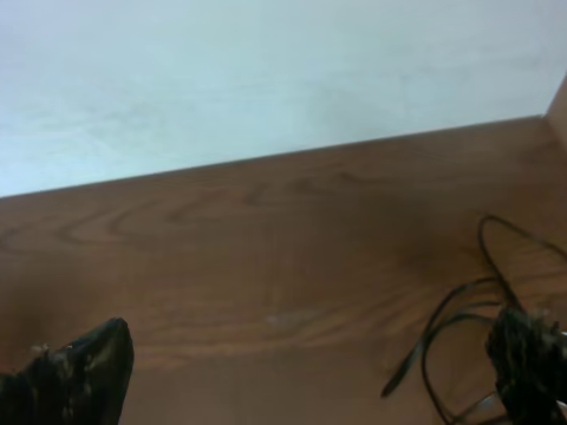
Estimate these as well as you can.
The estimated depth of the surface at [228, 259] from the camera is 607mm.
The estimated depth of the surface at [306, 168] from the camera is 691mm.
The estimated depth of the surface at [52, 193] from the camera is 736mm.
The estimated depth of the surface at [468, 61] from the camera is 575mm.
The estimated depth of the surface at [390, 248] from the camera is 581mm.
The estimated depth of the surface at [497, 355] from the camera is 87mm.
